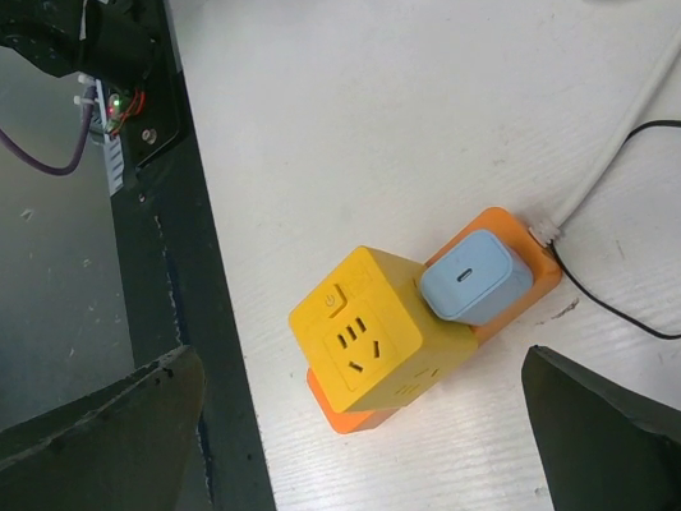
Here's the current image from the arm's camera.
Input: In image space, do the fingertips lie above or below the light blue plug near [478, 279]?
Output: In the shot, the fingertips are below the light blue plug near [478, 279].
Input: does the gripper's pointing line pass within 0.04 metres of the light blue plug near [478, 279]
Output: no
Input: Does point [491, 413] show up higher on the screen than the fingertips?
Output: No.
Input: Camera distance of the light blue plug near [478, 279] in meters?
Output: It's roughly 0.243 metres from the lens.
